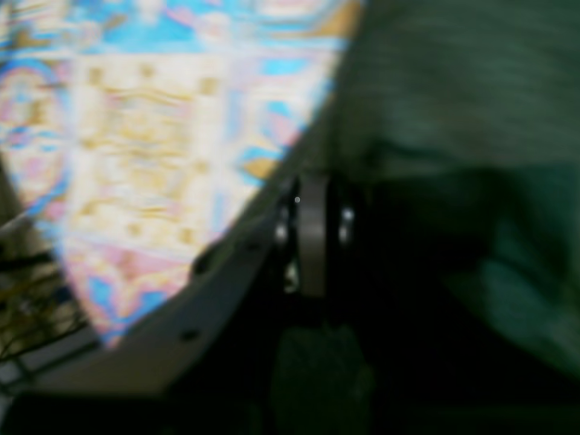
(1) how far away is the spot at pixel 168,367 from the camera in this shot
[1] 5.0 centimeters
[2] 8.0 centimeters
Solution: 1
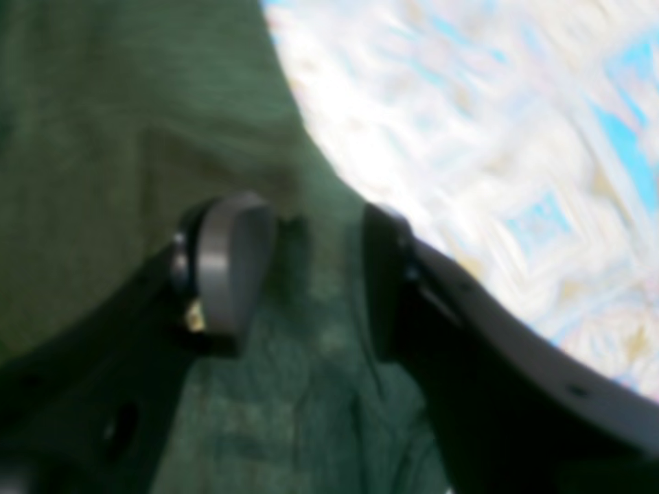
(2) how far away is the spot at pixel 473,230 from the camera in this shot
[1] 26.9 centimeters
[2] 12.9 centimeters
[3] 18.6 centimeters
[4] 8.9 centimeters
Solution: 3
